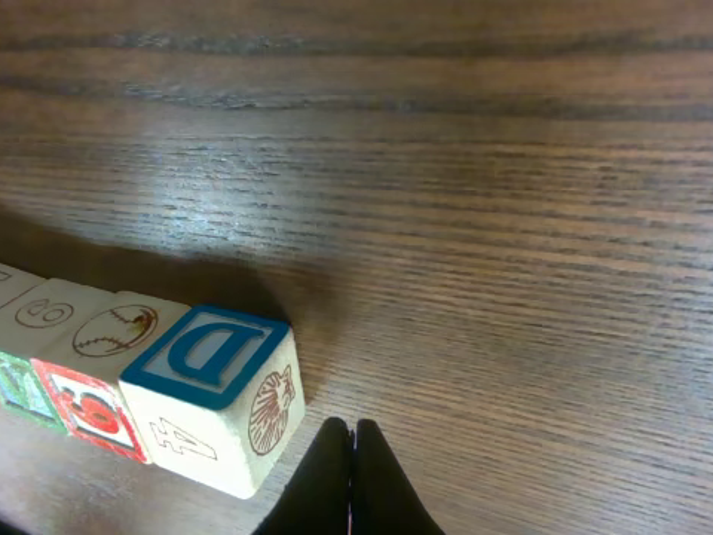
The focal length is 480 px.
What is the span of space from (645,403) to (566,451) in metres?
0.022

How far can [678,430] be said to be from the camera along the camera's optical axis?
9.2 cm

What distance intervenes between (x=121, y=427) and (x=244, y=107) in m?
0.081

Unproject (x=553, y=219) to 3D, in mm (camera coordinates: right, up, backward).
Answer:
(33, 8, -81)

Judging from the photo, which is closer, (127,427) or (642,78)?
(642,78)

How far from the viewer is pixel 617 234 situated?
0.256 ft

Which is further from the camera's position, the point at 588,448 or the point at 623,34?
the point at 588,448

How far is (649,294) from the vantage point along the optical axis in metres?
0.081

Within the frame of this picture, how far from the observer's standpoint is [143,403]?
0.105 m

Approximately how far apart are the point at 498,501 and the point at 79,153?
13.7 cm

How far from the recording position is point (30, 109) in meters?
0.116

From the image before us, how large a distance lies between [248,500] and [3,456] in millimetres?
190

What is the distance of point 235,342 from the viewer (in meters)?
0.112

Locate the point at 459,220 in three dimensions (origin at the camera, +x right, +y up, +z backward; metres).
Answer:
(0.019, 0.008, -0.087)

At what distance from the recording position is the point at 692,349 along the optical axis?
0.272 feet

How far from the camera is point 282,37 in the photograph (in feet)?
0.271

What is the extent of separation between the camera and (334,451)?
7.8cm

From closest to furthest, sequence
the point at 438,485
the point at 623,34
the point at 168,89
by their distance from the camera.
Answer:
1. the point at 623,34
2. the point at 168,89
3. the point at 438,485

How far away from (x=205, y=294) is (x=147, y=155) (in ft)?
0.124

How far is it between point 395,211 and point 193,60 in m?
0.049

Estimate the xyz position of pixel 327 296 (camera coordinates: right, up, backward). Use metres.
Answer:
(-0.007, -0.007, -0.109)

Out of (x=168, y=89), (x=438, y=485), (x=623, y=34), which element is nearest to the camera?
(x=623, y=34)

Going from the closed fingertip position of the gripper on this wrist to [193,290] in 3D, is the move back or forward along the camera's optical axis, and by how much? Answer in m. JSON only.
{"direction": "forward", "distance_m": 0.032}

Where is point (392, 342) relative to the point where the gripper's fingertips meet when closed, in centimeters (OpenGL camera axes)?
(1.0, 1.8, -1.4)

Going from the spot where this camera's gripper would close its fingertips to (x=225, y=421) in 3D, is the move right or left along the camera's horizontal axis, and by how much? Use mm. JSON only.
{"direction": "left", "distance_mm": 24}

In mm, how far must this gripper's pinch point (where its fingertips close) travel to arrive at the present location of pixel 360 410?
31
